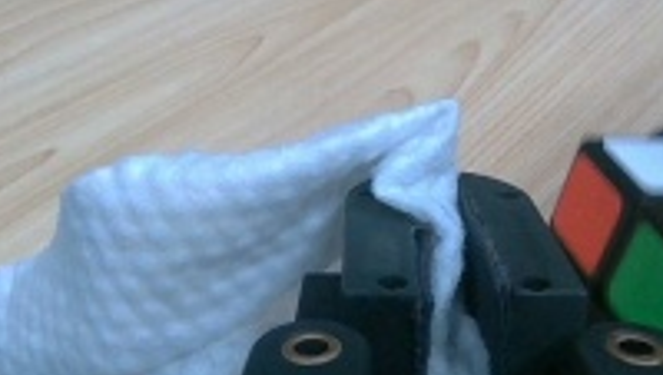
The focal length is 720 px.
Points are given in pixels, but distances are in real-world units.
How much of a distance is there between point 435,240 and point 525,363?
0.074ft

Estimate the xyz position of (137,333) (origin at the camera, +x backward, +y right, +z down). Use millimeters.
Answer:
(-115, -31, 23)

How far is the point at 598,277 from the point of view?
0.368 ft

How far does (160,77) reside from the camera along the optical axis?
10.89 inches

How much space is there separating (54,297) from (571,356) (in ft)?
0.28

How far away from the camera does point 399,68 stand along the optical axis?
0.963ft

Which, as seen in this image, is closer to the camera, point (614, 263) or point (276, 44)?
point (614, 263)

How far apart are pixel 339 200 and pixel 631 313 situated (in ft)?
0.15

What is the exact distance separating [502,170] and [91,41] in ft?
0.55

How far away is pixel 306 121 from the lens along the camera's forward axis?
0.27 m

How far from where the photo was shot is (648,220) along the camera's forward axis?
0.10 metres

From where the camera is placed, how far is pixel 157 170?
0.350 feet

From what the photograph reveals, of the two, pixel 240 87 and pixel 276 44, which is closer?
pixel 240 87

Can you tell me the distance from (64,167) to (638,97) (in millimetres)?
222

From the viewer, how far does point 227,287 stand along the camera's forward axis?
0.11 metres

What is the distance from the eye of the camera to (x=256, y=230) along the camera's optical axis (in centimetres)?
11.0

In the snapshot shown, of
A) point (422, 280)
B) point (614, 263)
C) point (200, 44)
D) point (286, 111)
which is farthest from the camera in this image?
point (200, 44)

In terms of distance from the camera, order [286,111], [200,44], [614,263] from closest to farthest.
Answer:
[614,263] → [286,111] → [200,44]

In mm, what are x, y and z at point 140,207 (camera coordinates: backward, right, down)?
(-106, -28, 3)

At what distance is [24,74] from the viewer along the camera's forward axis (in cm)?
27.2

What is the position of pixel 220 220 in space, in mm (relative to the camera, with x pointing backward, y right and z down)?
(-107, -16, 5)

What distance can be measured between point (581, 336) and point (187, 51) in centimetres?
24.4

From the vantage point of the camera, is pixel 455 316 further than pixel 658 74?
No
